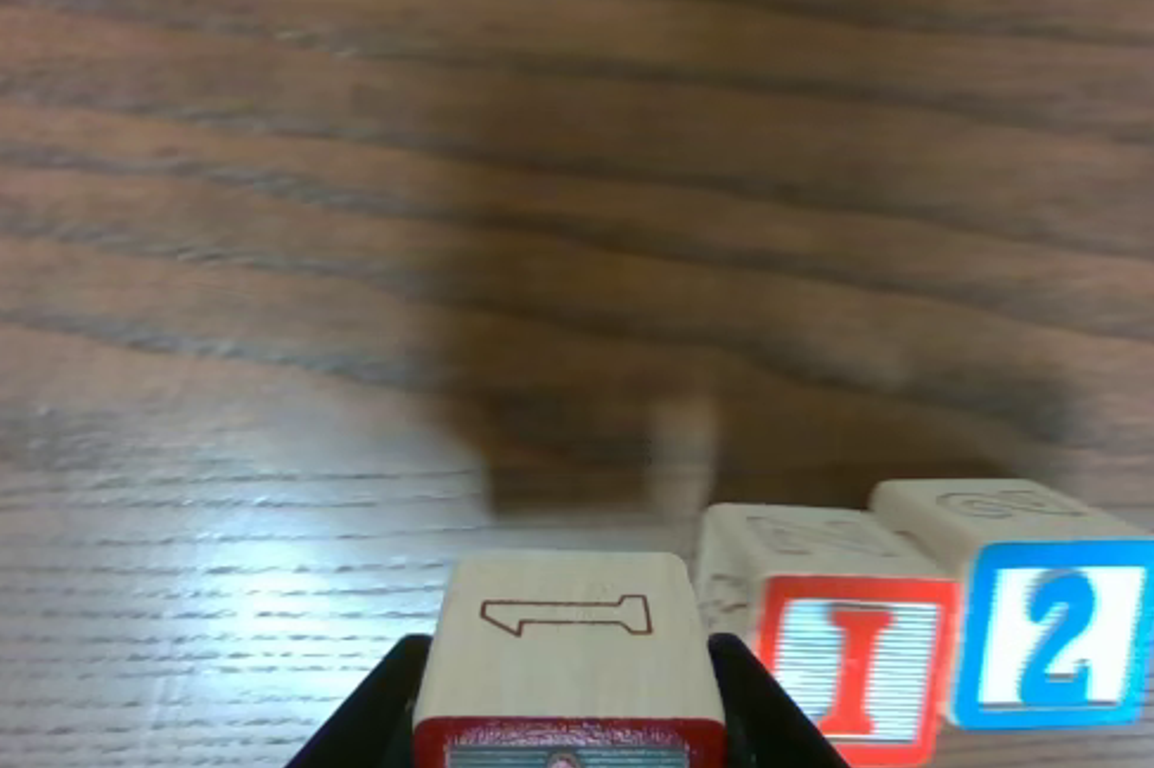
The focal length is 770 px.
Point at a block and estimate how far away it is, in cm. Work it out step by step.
Pixel: (569, 719)
Edges: (420, 690), (716, 690)
Span in the image = 716 - 420 = 296 px
True span ~ 2.9 cm
Depth = focal length * true span / span in the image = 770 * 2.9 / 296 = 7.5 cm
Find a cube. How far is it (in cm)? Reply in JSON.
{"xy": [832, 596], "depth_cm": 10.5}
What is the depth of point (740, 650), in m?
0.088
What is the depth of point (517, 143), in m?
0.119
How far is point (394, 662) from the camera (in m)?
0.084
